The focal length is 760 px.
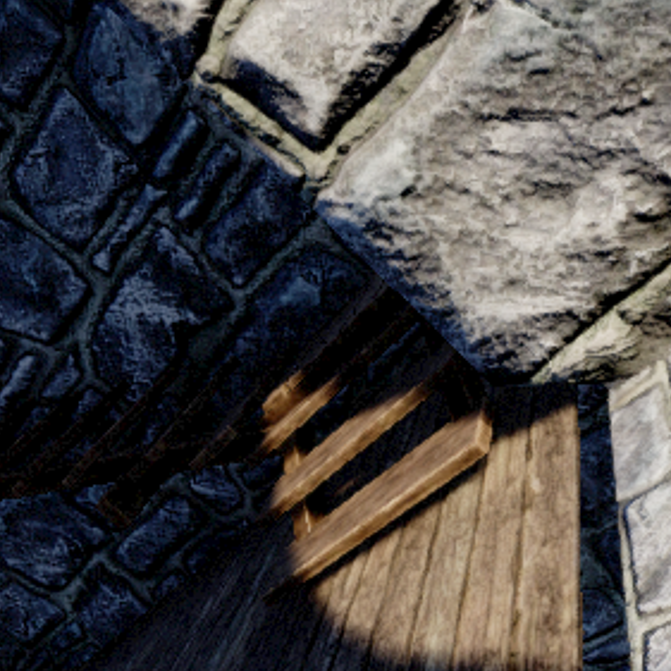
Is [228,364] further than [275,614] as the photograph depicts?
Yes

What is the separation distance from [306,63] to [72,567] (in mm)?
4618

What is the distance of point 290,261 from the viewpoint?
4194 mm

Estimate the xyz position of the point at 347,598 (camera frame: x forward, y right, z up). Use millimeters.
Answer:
(2646, 40, -954)

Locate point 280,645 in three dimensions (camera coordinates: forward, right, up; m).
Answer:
(2.78, -0.21, -1.20)

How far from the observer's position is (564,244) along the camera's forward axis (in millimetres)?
2230

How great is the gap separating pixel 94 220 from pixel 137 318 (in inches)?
23.7

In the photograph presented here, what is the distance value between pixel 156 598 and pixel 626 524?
4.49 metres

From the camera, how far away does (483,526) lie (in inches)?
89.5

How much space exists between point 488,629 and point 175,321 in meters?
3.10

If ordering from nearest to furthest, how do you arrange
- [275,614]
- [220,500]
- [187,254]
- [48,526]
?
[275,614] → [187,254] → [220,500] → [48,526]

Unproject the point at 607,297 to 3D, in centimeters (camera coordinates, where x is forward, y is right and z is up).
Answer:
(225, 74, 8)

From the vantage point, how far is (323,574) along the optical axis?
304 cm

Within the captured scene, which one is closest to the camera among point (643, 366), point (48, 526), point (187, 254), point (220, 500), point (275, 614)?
point (643, 366)

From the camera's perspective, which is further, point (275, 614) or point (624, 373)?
point (275, 614)

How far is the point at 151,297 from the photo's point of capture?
448 centimetres

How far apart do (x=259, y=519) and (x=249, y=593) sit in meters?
0.64

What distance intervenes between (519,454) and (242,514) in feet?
9.33

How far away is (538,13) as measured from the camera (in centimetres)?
205

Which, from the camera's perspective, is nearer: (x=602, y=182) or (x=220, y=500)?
(x=602, y=182)

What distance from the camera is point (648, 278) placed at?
7.26 feet

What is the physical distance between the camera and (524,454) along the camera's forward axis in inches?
97.7

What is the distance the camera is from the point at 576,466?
216 centimetres
